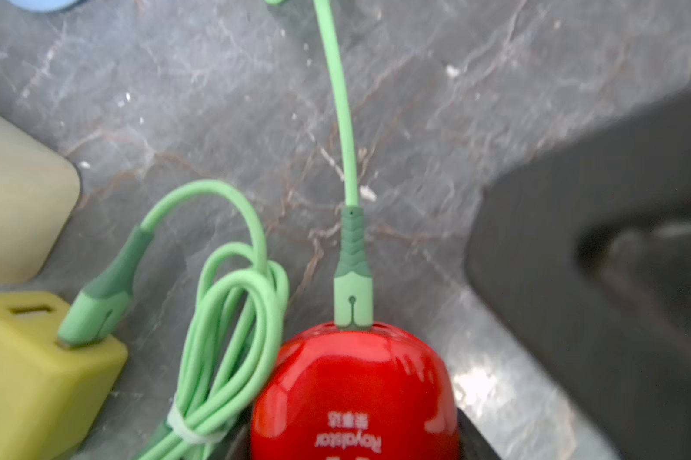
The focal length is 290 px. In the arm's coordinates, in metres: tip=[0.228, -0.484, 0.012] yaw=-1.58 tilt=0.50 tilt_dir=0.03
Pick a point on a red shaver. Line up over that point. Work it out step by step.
Red shaver: at (353, 396)
Spot straight below the gripper: (354, 418)
Offset right in the image ~ 0.001 m
Offset up in the image ~ 0.019 m
Image right, in the arm's axes = (cos(yaw), sin(yaw)) = (cos(-1.58), sin(-1.58)) = (-0.009, -1.000)
Image up, in the arm's axes = (-sin(yaw), cos(yaw)) = (1.000, -0.009)
Move = offset right * image right + offset up * image up = 0.001 * (-0.009, -1.000) + 0.019 * (1.000, -0.009) = (0.019, -0.001) m
Target = tip + move = (0.228, -0.484) + (0.019, -0.001) = (0.247, -0.485) m
Length of the move = sqrt(0.019**2 + (-0.001)**2) = 0.019 m
Lined up before moving (within 0.02 m)? 0.019 < 0.02, so yes
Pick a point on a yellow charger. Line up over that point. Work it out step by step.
Yellow charger: at (21, 377)
Spot straight below the gripper: (354, 418)
Offset right in the image ~ -0.091 m
Offset up in the image ~ 0.019 m
Image right, in the arm's axes = (cos(yaw), sin(yaw)) = (cos(-1.58), sin(-1.58)) = (-0.009, -1.000)
Image up, in the arm's axes = (-sin(yaw), cos(yaw)) = (1.000, -0.009)
Move = offset right * image right + offset up * image up = -0.091 * (-0.009, -1.000) + 0.019 * (1.000, -0.009) = (0.020, 0.091) m
Target = tip + move = (0.228, -0.484) + (0.020, 0.091) = (0.248, -0.393) m
Length of the move = sqrt(0.020**2 + 0.091**2) = 0.093 m
Lined up before moving (within 0.02 m)? 0.093 >= 0.02, so no
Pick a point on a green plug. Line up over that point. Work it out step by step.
Green plug: at (353, 288)
Spot straight below the gripper: (354, 418)
Offset right in the image ~ 0.001 m
Offset up in the image ~ 0.041 m
Image right, in the arm's axes = (cos(yaw), sin(yaw)) = (cos(-1.58), sin(-1.58)) = (-0.009, -1.000)
Image up, in the arm's axes = (-sin(yaw), cos(yaw)) = (1.000, -0.009)
Move = offset right * image right + offset up * image up = 0.001 * (-0.009, -1.000) + 0.041 * (1.000, -0.009) = (0.041, -0.001) m
Target = tip + move = (0.228, -0.484) + (0.041, -0.001) = (0.269, -0.485) m
Length of the move = sqrt(0.041**2 + (-0.001)**2) = 0.041 m
Lined up before moving (within 0.02 m)? 0.041 >= 0.02, so no
